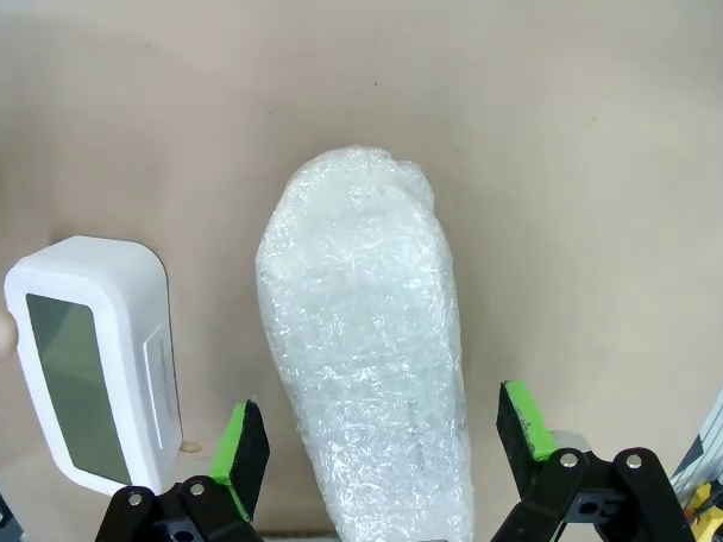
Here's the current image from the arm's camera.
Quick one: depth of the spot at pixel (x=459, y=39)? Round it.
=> I'd estimate 6 inches.
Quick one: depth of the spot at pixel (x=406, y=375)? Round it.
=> I'd estimate 5 inches.
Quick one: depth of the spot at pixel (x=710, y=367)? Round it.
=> I'd estimate 8 inches.
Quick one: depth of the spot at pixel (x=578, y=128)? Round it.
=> I'd estimate 7 inches.
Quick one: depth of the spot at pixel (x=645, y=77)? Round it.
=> I'd estimate 6 inches.
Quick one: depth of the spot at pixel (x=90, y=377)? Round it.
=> I'd estimate 6 inches.
